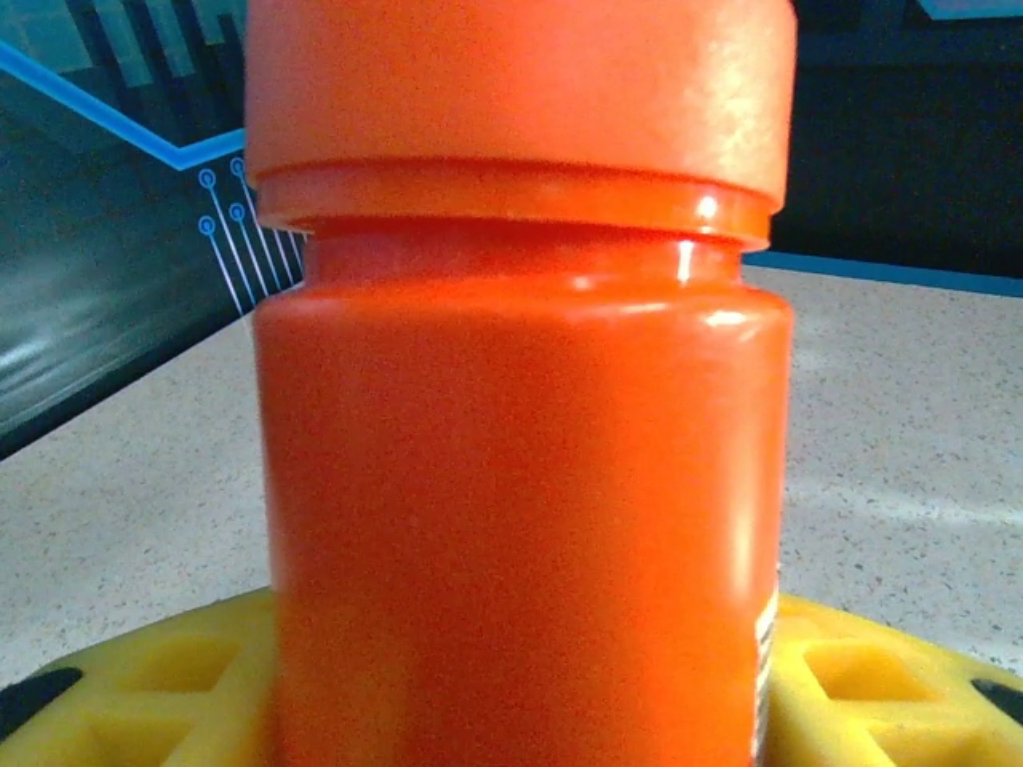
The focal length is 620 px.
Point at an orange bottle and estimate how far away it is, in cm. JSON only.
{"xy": [523, 366], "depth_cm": 4.4}
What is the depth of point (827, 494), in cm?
35.1
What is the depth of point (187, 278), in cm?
58.1
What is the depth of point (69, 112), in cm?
47.1
